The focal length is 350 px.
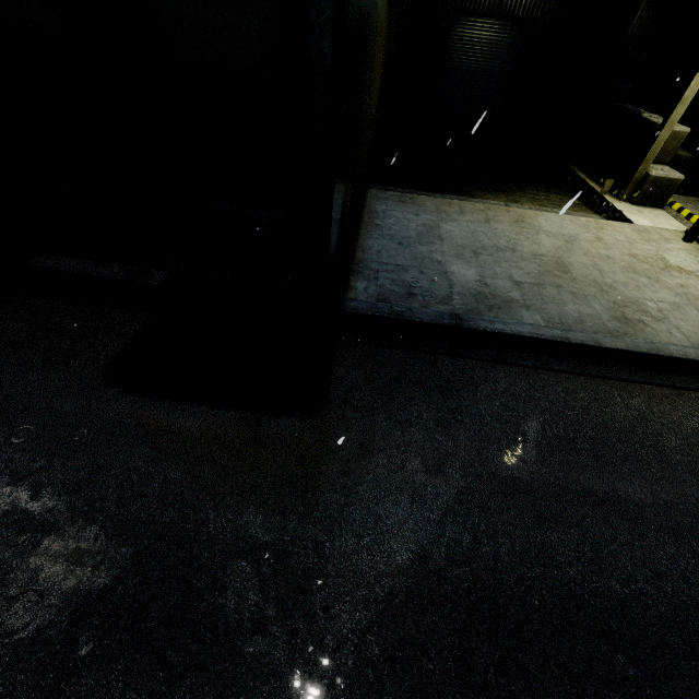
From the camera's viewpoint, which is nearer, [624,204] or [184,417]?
[184,417]

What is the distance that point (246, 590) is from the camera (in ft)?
9.57

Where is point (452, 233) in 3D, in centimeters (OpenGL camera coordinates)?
(227, 255, -767)

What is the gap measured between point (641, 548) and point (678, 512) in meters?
0.75

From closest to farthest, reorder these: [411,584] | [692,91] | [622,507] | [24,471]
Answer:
1. [411,584]
2. [24,471]
3. [622,507]
4. [692,91]

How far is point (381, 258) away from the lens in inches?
260

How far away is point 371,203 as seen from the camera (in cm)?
846

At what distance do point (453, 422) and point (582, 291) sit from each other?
13.5ft

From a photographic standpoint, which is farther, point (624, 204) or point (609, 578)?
point (624, 204)

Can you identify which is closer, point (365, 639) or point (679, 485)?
point (365, 639)

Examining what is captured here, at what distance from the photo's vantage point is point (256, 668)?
2.58m

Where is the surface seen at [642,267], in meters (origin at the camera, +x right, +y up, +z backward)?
(6.14, 1.73, -7.32)

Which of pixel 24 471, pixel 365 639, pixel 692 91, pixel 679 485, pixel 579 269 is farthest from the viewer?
pixel 692 91

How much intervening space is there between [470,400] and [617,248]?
625cm

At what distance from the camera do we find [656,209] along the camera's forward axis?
1080cm

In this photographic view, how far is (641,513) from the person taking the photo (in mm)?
3709

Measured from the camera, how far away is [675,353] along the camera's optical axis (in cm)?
527

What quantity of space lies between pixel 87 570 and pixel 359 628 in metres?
2.30

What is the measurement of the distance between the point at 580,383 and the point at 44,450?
6.66 m

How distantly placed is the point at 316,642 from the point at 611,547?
9.63ft

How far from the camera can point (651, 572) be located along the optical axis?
330cm

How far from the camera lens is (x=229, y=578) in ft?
9.74

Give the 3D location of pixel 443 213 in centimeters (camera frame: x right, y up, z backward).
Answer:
(228, 328, -842)
